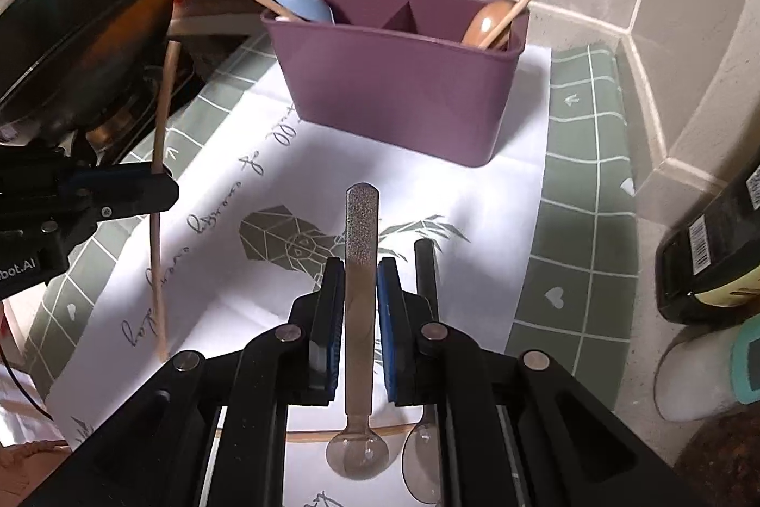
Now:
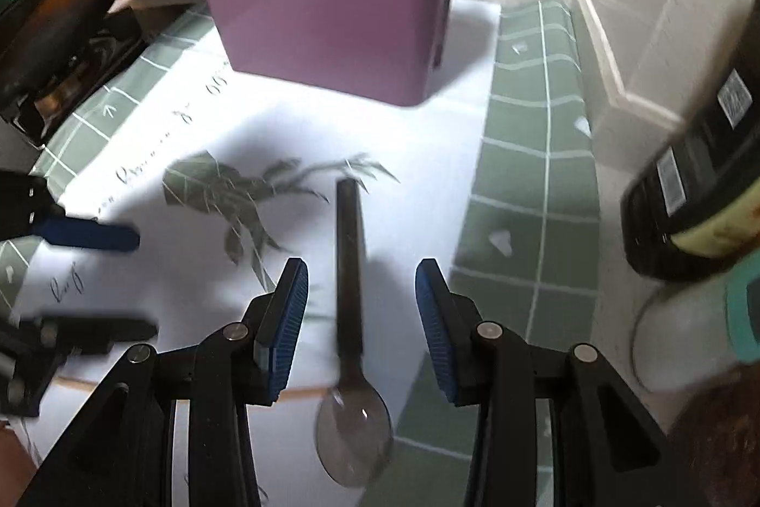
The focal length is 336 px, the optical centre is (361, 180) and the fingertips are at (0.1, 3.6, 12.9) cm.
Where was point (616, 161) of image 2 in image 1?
[654, 214]
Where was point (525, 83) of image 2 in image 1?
[578, 140]
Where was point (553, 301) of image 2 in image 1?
[594, 347]
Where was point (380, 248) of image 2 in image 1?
[455, 305]
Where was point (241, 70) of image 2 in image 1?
[308, 120]
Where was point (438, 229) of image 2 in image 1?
[503, 287]
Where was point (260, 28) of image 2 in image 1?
[332, 85]
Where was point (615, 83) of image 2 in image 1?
[658, 145]
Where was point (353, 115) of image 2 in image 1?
[424, 175]
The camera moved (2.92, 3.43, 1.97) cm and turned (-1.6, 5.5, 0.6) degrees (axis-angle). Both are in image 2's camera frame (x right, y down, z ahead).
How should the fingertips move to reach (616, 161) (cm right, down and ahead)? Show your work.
Match in image 1: (654, 214)
Lens distortion: too large to triangulate
Depth by eye ≈ 19.3 cm
Right of the camera ≈ 18.6 cm
Down from the camera ≈ -1.4 cm
From the fingertips = (right, down, depth) − fingertips = (18.6, -1.4, 19.3) − (0.1, 3.6, 12.9) = (18.5, -5.0, 6.4) cm
Between the fingers? no
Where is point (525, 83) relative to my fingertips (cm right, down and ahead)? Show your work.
Match in image 1: (578, 140)
Lens distortion: too large to triangulate
Depth by eye ≈ 24.0 cm
Right of the camera ≈ 13.3 cm
Down from the camera ≈ -7.8 cm
From the fingertips = (right, down, depth) − fingertips = (13.3, -7.8, 24.0) − (0.1, 3.6, 12.9) = (13.2, -11.4, 11.1) cm
Between the fingers? no
